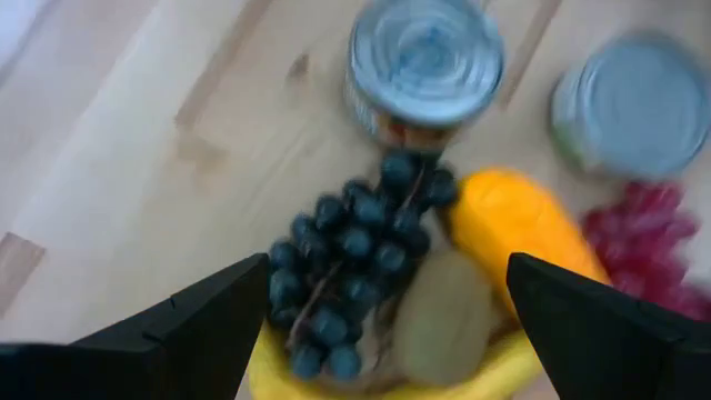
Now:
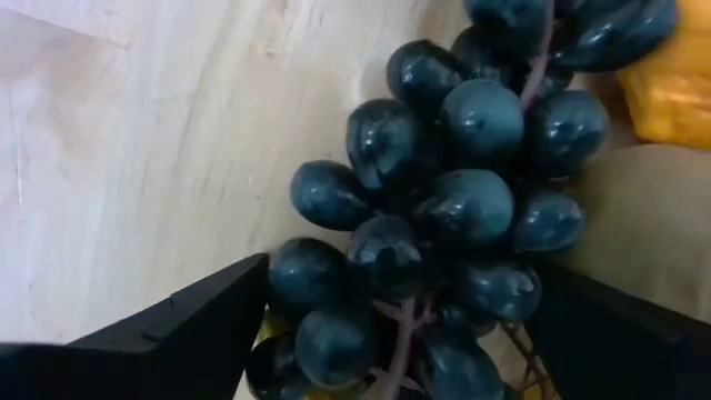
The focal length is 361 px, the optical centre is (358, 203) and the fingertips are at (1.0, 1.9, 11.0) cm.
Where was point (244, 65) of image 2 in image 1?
[284, 174]
